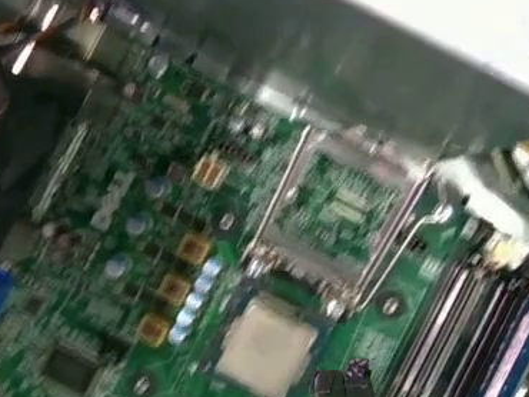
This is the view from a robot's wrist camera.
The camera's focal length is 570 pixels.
Input: Someone sees this photo reflected in a mirror. Which half, left or right, should they look at to find the part of the green motherboard at pixel (97, 294)?
[a] left [b] right
Output: b
Input: To slide the green motherboard at pixel (97, 294) to the nearest side edge of the photo, which way should it move, right or left?
[a] right [b] left
Output: b
